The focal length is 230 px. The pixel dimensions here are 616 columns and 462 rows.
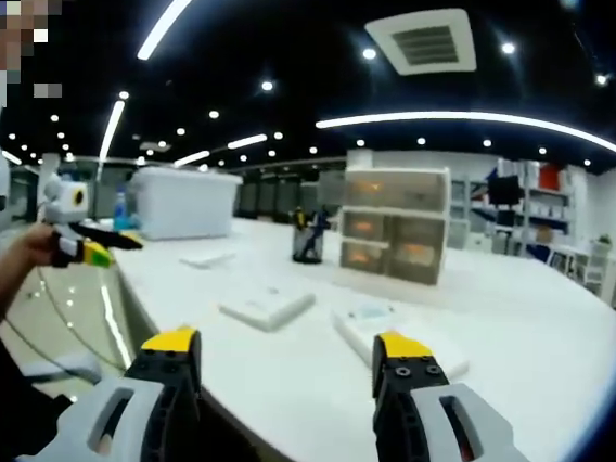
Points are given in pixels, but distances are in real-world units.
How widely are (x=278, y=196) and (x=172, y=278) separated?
5586mm

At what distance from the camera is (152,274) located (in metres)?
0.351

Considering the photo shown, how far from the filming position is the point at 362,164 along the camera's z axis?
17.732 feet

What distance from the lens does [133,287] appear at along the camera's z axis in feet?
0.913

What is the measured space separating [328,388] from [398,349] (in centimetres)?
9.7

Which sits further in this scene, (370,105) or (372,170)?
(370,105)

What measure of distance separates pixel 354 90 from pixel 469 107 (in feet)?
6.329

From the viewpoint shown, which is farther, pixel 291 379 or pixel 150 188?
pixel 150 188

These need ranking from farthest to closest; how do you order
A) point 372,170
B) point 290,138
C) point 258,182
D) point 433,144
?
point 258,182 → point 290,138 → point 433,144 → point 372,170

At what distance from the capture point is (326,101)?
11.390 ft

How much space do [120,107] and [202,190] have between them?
13.221 ft

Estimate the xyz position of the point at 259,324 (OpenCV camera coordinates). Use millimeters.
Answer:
(-52, 104, 235)

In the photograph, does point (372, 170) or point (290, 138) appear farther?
point (290, 138)

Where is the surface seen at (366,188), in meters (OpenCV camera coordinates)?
(0.123, -0.089, 0.468)

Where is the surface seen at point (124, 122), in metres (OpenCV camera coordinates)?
(-4.099, -2.486, 3.515)

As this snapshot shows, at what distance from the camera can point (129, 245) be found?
0.945ft

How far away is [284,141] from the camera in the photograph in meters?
5.472

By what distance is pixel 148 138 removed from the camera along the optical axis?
15.029 feet

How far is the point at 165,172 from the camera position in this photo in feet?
2.025

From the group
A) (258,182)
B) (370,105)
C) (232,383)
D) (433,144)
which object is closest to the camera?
(232,383)

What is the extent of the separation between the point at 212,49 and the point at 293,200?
13.351ft

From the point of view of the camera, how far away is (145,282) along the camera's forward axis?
30.9cm
